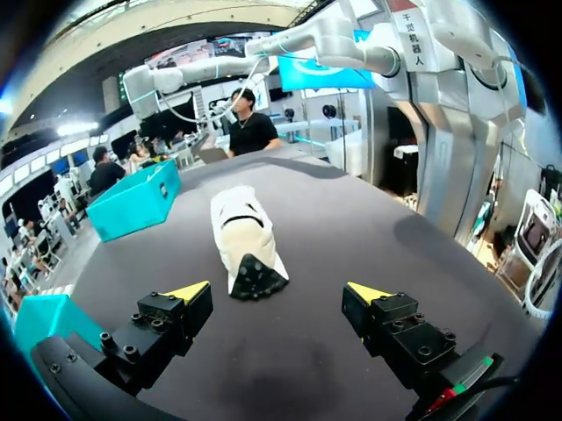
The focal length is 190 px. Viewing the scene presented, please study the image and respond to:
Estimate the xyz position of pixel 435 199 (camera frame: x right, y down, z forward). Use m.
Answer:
(0.590, -0.058, 0.513)

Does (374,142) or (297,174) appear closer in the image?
(297,174)

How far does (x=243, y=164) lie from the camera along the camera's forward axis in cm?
90.8

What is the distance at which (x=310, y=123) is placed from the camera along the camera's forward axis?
231.1cm

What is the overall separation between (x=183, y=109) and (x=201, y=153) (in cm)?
582.2

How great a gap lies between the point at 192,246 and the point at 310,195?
336 millimetres

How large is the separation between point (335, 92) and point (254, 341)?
4277 mm

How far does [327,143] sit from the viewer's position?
7.380 feet

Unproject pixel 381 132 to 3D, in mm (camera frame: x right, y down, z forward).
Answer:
(1083, -869, 1612)

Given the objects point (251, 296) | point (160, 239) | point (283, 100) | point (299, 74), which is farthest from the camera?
point (283, 100)

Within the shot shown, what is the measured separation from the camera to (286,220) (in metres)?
0.422

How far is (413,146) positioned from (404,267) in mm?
2217

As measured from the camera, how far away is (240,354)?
17.8cm

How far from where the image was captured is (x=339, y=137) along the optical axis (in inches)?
117.57

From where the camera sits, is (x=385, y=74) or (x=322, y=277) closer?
(x=322, y=277)

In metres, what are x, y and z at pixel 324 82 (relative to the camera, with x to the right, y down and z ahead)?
(0.407, -1.185, 1.323)

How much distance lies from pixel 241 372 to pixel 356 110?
3730 mm

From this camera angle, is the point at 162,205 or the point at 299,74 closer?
the point at 162,205

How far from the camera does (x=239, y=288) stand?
0.241 metres

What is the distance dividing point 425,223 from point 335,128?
3144mm

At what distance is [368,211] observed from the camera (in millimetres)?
407

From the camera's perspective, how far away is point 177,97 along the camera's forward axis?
4.929 meters

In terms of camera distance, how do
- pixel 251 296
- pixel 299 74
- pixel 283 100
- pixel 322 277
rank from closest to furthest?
pixel 251 296 → pixel 322 277 → pixel 299 74 → pixel 283 100
